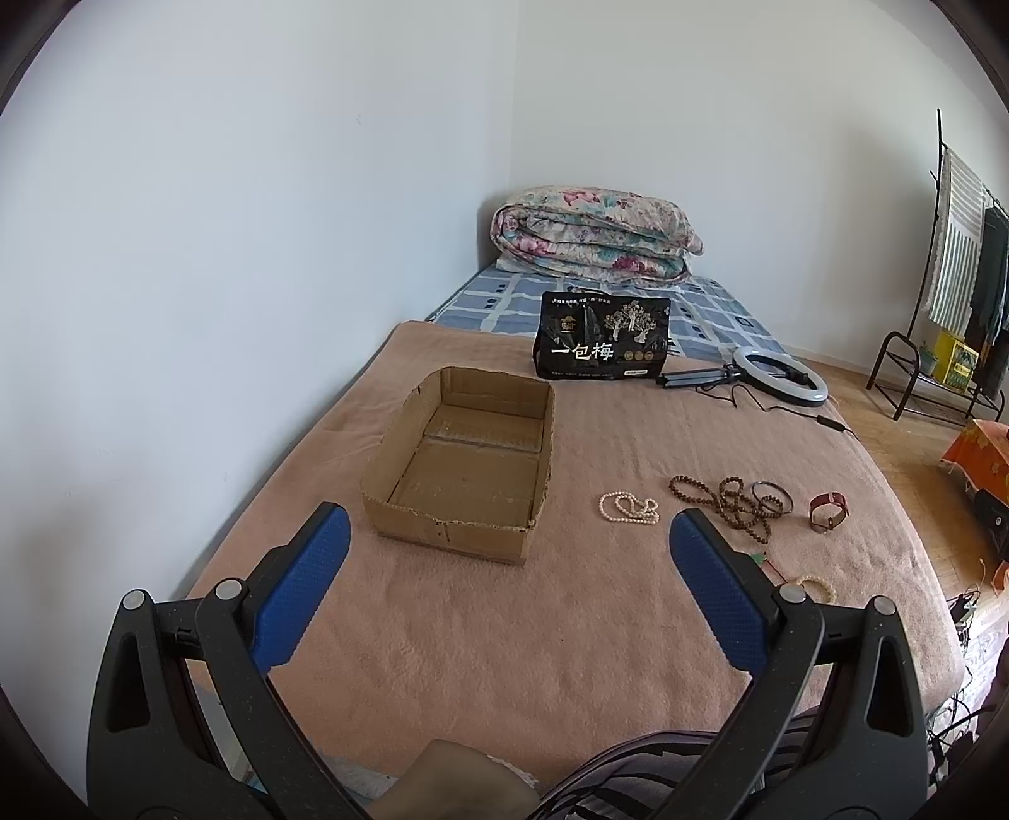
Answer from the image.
- Give your best guess for how wide the black snack bag is.
- roughly 148 mm
- How far do you reckon the box at (457, 477) is from the black snack bag at (590, 334)?
- roughly 342 mm
